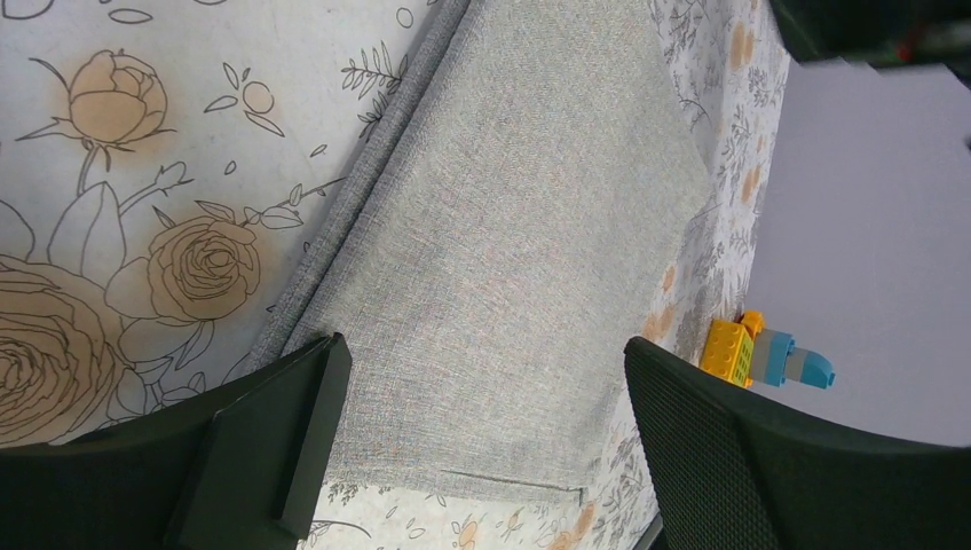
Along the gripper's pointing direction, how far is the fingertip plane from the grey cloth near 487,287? about 48 mm
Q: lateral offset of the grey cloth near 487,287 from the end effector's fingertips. 2 mm right
